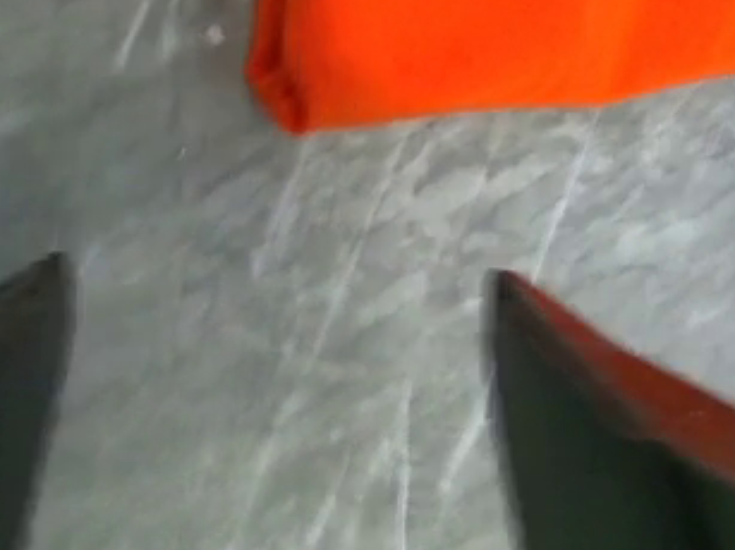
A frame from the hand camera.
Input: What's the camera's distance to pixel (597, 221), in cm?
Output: 31.0 cm
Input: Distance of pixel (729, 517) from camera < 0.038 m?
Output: no
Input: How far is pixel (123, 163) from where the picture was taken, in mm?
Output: 190 mm
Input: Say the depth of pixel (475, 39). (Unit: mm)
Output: 214 mm
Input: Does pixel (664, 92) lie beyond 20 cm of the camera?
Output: yes
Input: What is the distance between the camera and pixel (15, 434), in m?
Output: 0.122 m
